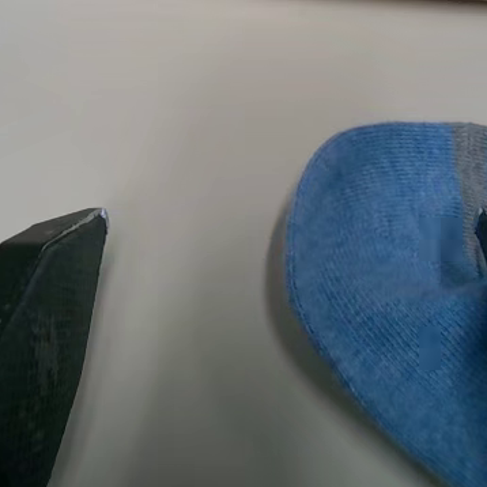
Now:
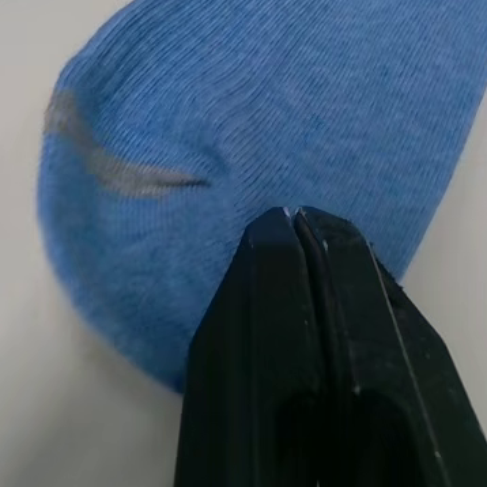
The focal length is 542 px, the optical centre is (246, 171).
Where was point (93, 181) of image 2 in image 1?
moved
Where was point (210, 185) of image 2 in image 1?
moved
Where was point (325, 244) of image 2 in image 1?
on the gripper
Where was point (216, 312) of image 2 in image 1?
on the gripper
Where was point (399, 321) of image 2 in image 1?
on the gripper
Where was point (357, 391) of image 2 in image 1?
on the gripper
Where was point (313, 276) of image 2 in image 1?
on the gripper
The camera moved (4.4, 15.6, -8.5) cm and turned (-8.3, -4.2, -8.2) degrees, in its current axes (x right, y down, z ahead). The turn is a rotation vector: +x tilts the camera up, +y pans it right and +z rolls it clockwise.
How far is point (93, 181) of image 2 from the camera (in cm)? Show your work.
Same point in image 1: it moved, so can't triangulate
Depth ≈ 10.0 cm
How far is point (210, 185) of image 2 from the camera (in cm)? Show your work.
Same point in image 1: it moved, so can't triangulate
Depth ≈ 10.2 cm
